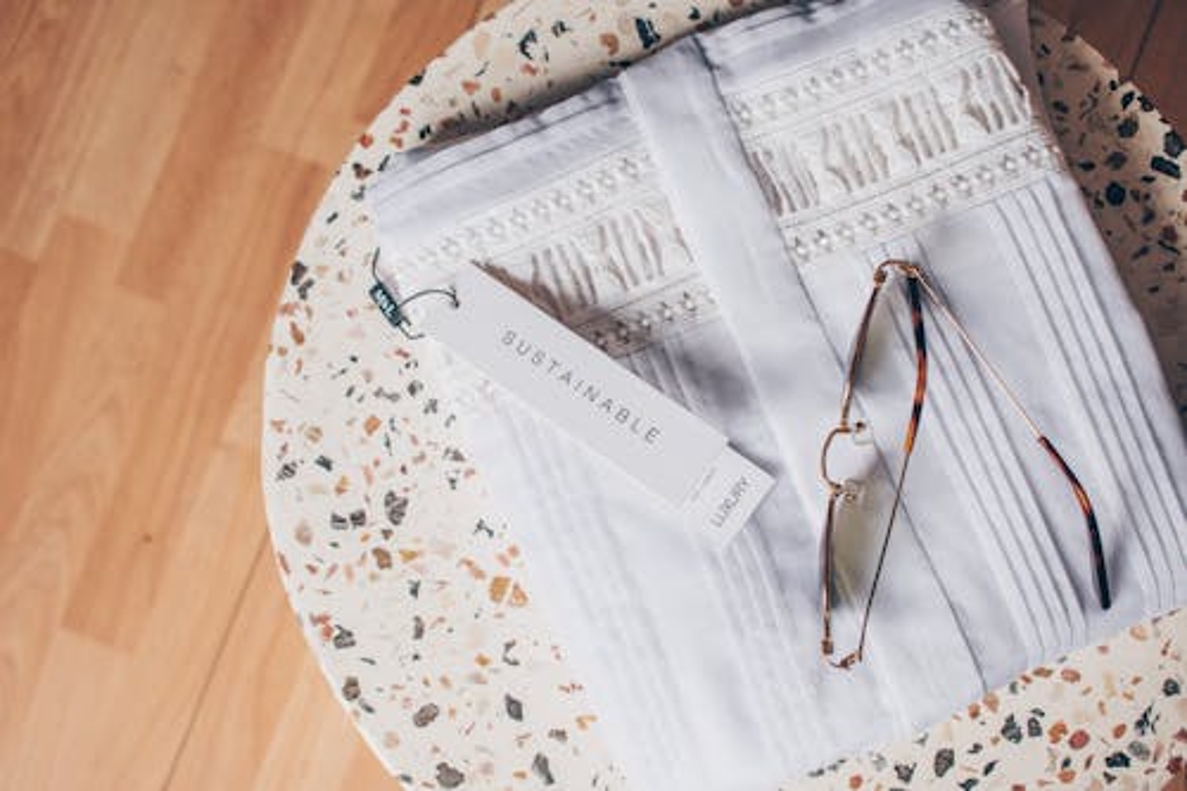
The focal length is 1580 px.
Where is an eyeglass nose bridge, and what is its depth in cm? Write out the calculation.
Position in the image: (824, 454)
Opposite edges: (829, 492), (846, 421)
Size in pixels = √((846 - 829)² + (492 - 421)²) = 73 px
Real size ≈ 2.4 cm
Depth = focal length · real size / size in pixels = 1580 · 2.4 / 73 = 51.9 cm
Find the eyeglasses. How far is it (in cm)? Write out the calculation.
Position in the image: (910, 440)
Opposite edges: (853, 663), (919, 269)
Size in pixels = √((919 - 853)² + (663 - 269)²) = 399 px
Real size ≈ 13.5 cm
Depth = focal length · real size / size in pixels = 1580 · 13.5 / 399 = 53.5 cm
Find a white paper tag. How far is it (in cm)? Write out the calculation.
Position in the image: (597, 400)
Opposite edges: (426, 300), (753, 509)
Size in pixels = √((753 - 426)² + (509 - 300)²) = 388 px
Real size ≈ 13.1 cm
Depth = focal length · real size / size in pixels = 1580 · 13.1 / 388 = 53.3 cm
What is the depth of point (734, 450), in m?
0.536
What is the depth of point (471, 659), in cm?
58.1
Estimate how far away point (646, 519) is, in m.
0.533
